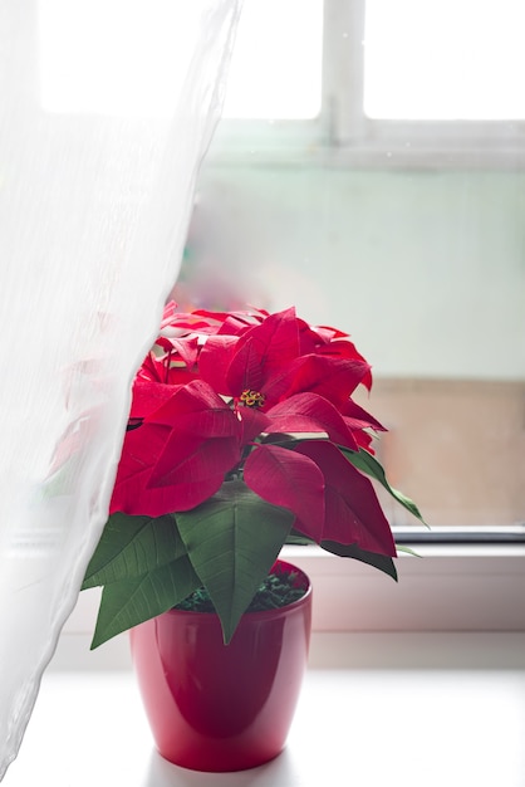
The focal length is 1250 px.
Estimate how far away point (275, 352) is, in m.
0.924
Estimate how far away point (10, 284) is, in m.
0.749
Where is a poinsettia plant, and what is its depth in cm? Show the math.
Location: (239, 464)
Endpoints: (96, 645), (339, 331)
Apparent size = sqrt((339 - 96)^2 + (645 - 331)^2) = 397 px
True size: about 27.6 cm
Distance from the camera = focal length * true size / apparent size = 1250 * 27.6 / 397 = 86.9 cm
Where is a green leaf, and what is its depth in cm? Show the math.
Location: (234, 547)
Endpoints: (225, 643), (240, 482)
Apparent size = sqrt((240 - 225)^2 + (643 - 482)^2) = 162 px
True size: about 10.6 cm
Distance from the camera = focal length * true size / apparent size = 1250 * 10.6 / 162 = 81.8 cm
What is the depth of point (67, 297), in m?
0.747
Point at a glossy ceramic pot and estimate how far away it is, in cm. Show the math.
Location: (224, 682)
Endpoints: (153, 737), (309, 616)
Apparent size = sqrt((309 - 153)^2 + (737 - 616)^2) = 197 px
True size: about 14.7 cm
Distance from the camera = focal length * true size / apparent size = 1250 * 14.7 / 197 = 93.3 cm
